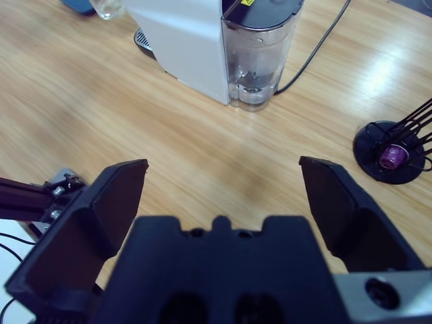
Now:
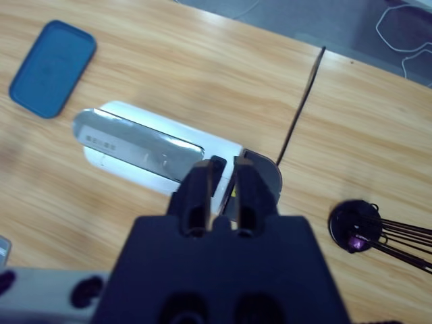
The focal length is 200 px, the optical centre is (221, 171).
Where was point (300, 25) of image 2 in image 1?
hidden
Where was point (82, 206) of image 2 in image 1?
[80, 88]
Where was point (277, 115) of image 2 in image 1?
[305, 31]
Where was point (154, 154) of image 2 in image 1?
out of view
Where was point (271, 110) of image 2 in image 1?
[299, 26]
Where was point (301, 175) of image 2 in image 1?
[325, 88]
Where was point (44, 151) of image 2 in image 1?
[66, 40]
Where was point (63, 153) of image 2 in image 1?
[83, 42]
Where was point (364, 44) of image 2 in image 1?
hidden
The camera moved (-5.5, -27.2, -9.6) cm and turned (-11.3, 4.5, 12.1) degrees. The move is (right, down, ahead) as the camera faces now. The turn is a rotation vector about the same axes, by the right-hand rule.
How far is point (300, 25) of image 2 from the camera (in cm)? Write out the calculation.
In image 1: hidden, so can't triangulate
Depth ≈ 123.0 cm
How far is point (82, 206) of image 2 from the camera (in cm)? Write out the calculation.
In image 1: (80, 88)
Lens distortion: small
With the camera's turn undone = (80, 88) rotated by (11.3, -4.5, -12.1) degrees = (18, 70)
Disparity in y = 70 - 206 = -136 px
Pixels from centre = 70 - 171 = -101 px
Depth = (focal length · move down - pixels from centre · move ahead) / disparity = (200 · (-27.2) - (-101) · (-9.6)) / (-136) = (-5440 - 969.6) / (-136) = -6409.6 / (-136) = 47.1 cm
